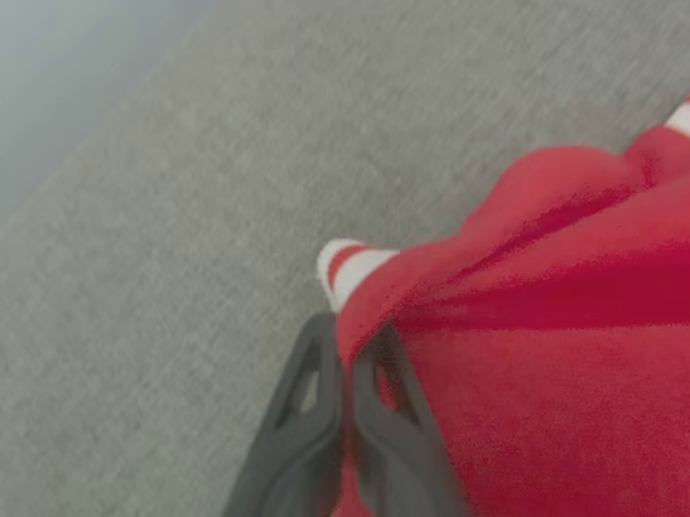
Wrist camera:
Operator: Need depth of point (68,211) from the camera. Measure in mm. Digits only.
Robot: 181
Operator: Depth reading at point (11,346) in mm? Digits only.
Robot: 168
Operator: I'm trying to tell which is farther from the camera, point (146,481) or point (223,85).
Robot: point (223,85)
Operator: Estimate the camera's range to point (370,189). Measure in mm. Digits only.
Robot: 160
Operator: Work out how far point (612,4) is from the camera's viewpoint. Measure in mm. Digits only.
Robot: 165
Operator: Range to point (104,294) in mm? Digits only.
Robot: 167
